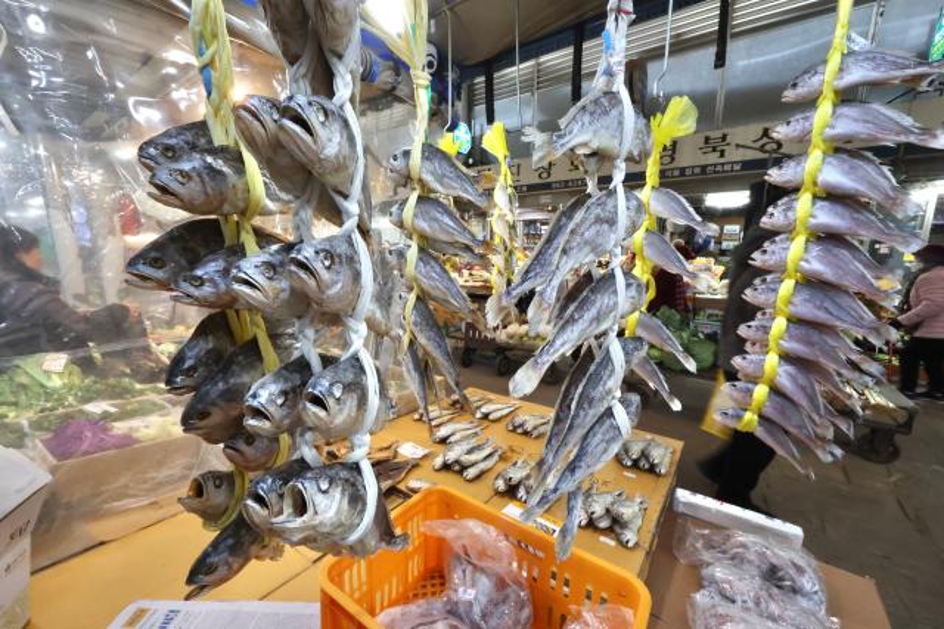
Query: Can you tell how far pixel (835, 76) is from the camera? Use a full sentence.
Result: Pixel (835, 76) sits 66.3 centimeters from the camera.
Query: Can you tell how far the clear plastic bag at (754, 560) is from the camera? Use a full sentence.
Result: The clear plastic bag at (754, 560) sits 69.0 centimeters from the camera.
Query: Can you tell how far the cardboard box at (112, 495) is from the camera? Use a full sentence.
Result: The cardboard box at (112, 495) sits 79.2 centimeters from the camera.
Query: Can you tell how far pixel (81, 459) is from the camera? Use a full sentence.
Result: Pixel (81, 459) sits 76.5 centimeters from the camera.
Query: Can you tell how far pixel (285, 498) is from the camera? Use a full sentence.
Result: Pixel (285, 498) sits 34.1 centimeters from the camera.
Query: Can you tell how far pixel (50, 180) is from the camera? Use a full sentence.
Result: Pixel (50, 180) sits 91.6 centimeters from the camera.
